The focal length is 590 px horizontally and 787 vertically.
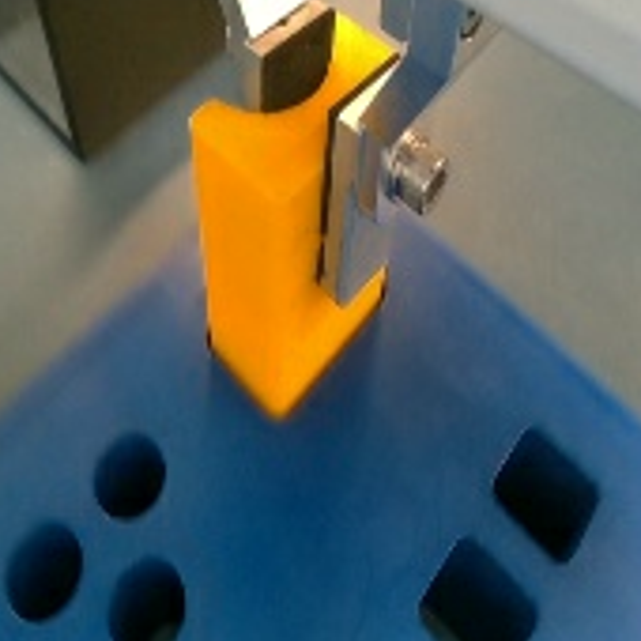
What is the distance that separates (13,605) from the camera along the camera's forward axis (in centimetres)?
13.5

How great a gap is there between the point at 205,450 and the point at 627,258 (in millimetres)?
204

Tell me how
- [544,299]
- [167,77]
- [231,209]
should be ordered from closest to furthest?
1. [231,209]
2. [544,299]
3. [167,77]

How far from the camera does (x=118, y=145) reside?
0.27 metres

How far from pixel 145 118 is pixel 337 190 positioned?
0.18 m

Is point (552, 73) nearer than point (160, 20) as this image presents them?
No

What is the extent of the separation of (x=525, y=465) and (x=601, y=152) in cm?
16.6

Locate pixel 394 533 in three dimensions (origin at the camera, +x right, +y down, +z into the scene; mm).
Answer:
(18, 40, 149)

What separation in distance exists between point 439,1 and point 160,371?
4.04 inches

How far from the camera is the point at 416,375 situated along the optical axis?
6.71 inches

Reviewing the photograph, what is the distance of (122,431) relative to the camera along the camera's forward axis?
6.06 inches

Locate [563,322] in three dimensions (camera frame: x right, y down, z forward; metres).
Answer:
(0.099, 0.001, 0.247)

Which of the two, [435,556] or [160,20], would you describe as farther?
[160,20]

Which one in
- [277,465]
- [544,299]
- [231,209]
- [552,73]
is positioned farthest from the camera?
[552,73]

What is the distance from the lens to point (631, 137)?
30.1 centimetres

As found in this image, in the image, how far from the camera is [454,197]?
27.2 centimetres

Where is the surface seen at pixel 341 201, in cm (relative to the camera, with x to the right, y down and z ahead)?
(0.4, -1.8, 12.2)

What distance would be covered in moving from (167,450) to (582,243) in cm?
19.9

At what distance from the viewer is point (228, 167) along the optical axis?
0.12 metres

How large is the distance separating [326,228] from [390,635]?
0.239 ft

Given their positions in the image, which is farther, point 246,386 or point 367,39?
point 246,386

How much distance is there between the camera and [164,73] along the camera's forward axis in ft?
0.90

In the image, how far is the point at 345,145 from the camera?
0.12 meters
